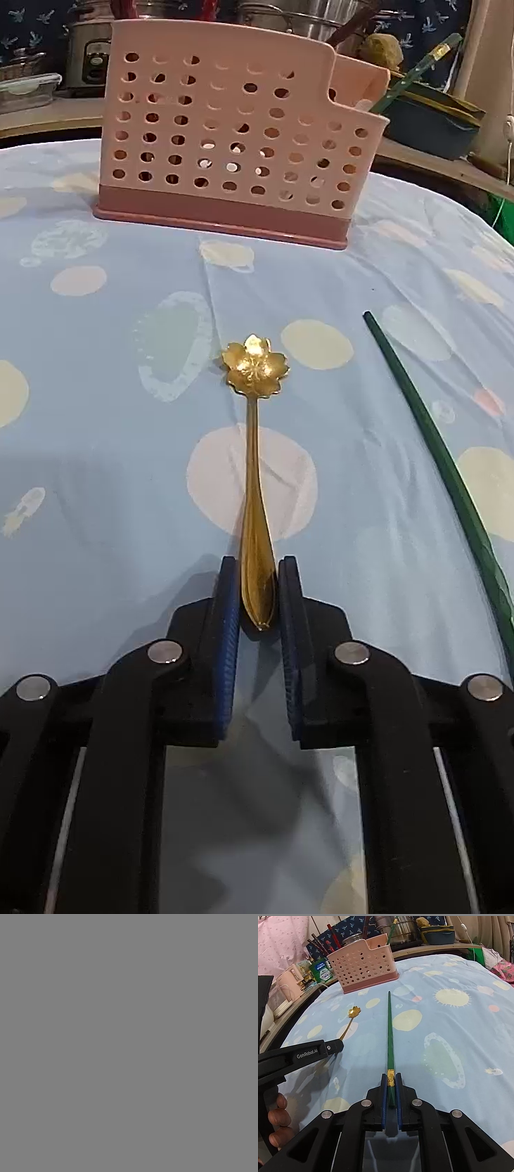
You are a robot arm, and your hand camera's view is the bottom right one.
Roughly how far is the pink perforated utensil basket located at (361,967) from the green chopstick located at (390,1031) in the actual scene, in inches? 10 in
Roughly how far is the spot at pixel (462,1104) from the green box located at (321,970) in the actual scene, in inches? 39 in
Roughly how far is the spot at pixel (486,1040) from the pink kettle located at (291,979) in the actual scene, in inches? 40 in
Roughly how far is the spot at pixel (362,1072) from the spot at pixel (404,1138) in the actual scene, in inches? 3 in
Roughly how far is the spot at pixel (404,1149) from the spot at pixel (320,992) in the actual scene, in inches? 37 in
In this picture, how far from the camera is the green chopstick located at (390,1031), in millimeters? 175 mm
